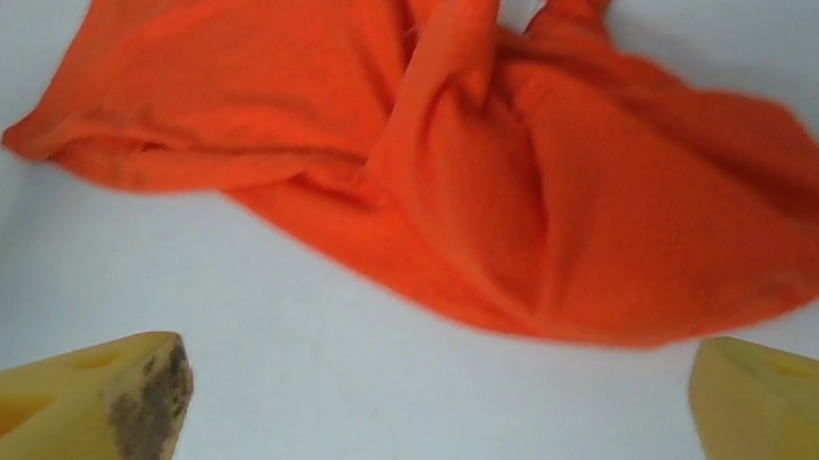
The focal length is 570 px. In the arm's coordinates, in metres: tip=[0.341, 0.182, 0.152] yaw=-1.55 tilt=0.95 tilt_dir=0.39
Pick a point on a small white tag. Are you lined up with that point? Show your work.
Small white tag: at (520, 6)
Where the gripper would land, going straight down: (610, 379)
Offset right in the picture ≈ -0.017 m
Offset up in the picture ≈ 0.153 m
Picture right, in the arm's axes = (cos(yaw), sin(yaw)) = (cos(-1.55), sin(-1.55)) = (0.021, -1.000)
Picture up, in the arm's axes = (-sin(yaw), cos(yaw)) = (1.000, 0.021)
Move = offset right × picture right + offset up × picture up = -0.017 × (0.021, -1.000) + 0.153 × (1.000, 0.021) = (0.153, 0.020) m
Target = tip + move = (0.341, 0.182) + (0.153, 0.020) = (0.494, 0.202) m
Length of the move = √(0.153² + 0.020²) = 0.154 m
Lined up (within 0.02 m)? 0.154 ≥ 0.02, so no
